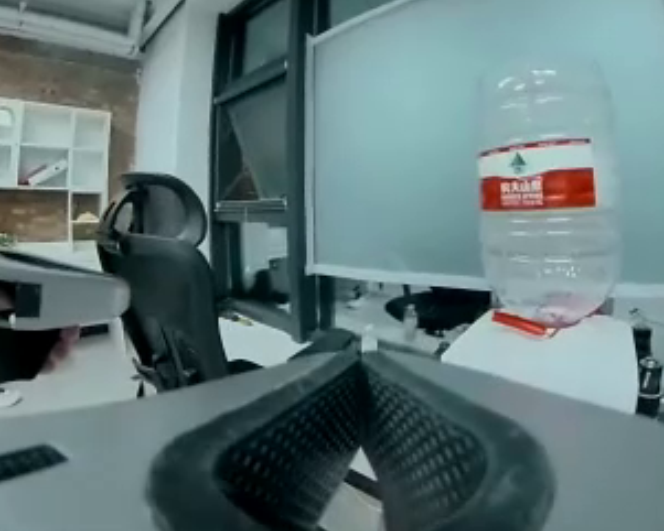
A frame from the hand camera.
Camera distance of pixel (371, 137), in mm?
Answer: It's 1330 millimetres away.
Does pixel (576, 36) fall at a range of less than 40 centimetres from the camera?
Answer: nope
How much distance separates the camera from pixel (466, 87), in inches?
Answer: 39.5 inches, roughly.
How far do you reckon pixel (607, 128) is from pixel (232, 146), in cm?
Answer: Approximately 213.6 centimetres.
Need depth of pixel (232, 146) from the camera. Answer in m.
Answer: Its depth is about 2.104 metres.
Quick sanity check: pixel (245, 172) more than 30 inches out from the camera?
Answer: yep
